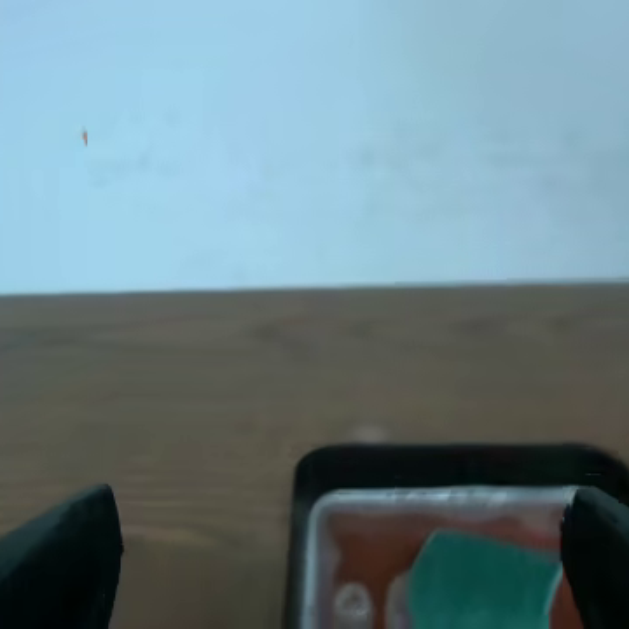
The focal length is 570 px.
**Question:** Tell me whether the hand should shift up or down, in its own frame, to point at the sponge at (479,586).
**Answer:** It's down.

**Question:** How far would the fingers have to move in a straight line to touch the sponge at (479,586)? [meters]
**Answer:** Looks like 0.194 m.

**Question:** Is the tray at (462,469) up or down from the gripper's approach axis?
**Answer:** You'd move down.

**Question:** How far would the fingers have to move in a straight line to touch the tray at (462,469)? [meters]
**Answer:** Looks like 0.256 m.

